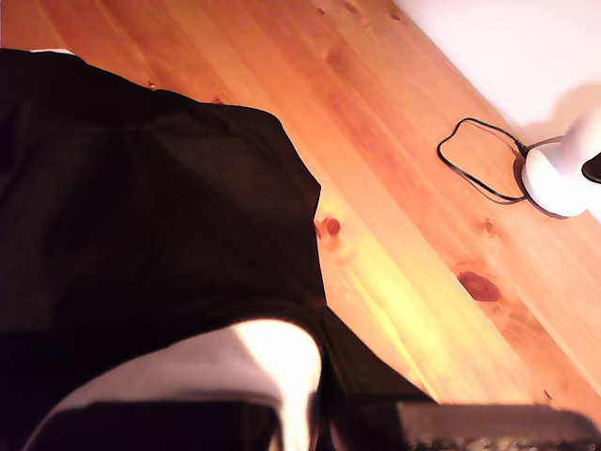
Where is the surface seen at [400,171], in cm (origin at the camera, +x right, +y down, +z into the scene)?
(9.2, -5.3, 41.5)

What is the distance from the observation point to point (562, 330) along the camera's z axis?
15.11 inches

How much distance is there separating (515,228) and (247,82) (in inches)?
11.83

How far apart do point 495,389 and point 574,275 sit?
0.176 m

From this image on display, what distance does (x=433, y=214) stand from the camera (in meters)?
0.400

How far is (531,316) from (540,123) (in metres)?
0.250

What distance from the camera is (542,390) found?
1.123 feet

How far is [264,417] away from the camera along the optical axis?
6.5 centimetres

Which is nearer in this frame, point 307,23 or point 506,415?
point 506,415

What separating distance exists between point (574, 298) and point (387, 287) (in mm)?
206

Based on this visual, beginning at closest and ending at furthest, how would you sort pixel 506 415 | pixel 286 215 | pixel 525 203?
pixel 506 415 → pixel 286 215 → pixel 525 203

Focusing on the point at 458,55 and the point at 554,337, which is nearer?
the point at 554,337

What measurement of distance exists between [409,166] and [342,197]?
0.095 m

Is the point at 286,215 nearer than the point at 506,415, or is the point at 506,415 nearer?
the point at 506,415

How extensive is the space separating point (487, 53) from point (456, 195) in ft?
0.719

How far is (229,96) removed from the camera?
38.3cm

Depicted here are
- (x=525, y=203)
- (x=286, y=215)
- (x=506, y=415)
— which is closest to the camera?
(x=506, y=415)

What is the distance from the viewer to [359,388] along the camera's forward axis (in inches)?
3.25

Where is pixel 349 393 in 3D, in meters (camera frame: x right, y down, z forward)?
(0.008, 0.032, 0.081)

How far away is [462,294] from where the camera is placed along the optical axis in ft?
1.193

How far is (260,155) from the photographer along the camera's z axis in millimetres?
298

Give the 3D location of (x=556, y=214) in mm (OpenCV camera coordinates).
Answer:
(272, -12, 468)

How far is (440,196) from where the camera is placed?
417mm
